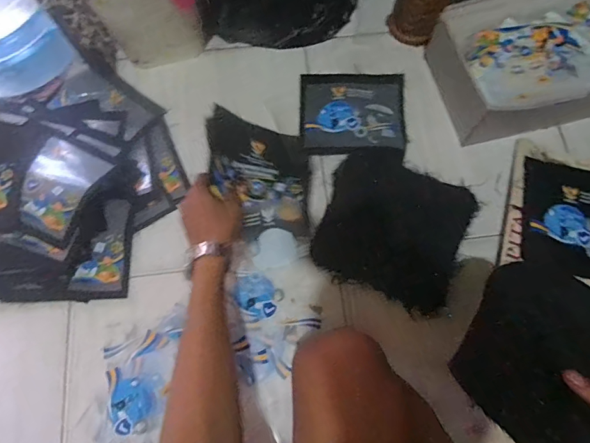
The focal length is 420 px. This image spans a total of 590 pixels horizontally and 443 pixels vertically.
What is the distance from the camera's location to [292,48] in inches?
28.36

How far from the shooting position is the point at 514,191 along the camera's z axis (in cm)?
61.2

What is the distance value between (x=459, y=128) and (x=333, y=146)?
0.207m

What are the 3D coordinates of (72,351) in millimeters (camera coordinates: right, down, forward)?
(-307, 179, 576)

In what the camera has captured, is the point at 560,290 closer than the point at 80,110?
Yes

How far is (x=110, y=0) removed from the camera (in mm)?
561

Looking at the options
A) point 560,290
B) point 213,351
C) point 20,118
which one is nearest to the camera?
point 213,351

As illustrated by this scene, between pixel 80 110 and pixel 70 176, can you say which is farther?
pixel 80 110

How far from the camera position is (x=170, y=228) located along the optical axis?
62.0cm

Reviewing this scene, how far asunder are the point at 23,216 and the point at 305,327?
42.6cm

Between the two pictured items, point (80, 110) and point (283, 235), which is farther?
point (80, 110)

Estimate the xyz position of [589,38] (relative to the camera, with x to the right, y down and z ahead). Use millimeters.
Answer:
(448, -278, 636)

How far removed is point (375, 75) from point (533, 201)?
31.6 cm

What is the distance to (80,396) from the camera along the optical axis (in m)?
0.558

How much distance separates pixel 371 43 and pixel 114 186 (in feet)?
1.588

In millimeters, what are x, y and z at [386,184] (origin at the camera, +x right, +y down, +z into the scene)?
(134, -54, 611)

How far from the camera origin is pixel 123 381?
560 millimetres

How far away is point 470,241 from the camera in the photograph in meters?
0.597

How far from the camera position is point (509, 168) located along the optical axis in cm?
64.1

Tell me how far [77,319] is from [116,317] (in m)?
0.054

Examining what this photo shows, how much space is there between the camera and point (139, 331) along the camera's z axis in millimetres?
580

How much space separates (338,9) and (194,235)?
46.6 centimetres

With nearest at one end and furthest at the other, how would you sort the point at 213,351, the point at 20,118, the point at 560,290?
1. the point at 213,351
2. the point at 560,290
3. the point at 20,118
